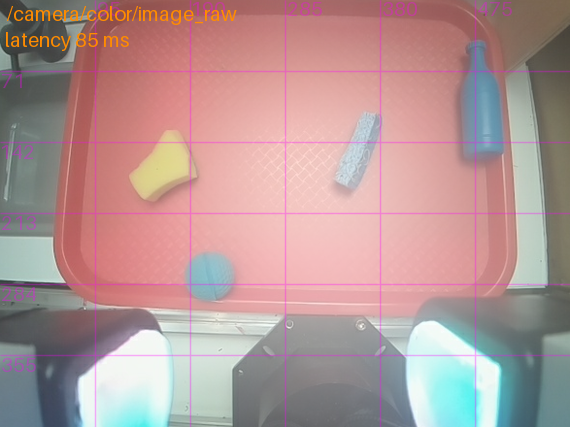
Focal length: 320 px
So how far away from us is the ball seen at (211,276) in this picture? approximately 0.251m
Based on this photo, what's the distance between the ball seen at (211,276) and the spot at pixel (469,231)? approximately 0.233m
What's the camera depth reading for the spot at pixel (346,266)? approximately 0.289m
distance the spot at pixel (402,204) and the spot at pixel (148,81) approximately 0.274m
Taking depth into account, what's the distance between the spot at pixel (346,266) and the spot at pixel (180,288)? approximately 0.151m
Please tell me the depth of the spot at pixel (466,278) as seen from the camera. approximately 0.287m
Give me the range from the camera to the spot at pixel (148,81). approximately 0.310m
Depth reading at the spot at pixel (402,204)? approximately 0.294m
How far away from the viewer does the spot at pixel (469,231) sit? approximately 0.291m
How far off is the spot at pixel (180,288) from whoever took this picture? approximately 0.286m
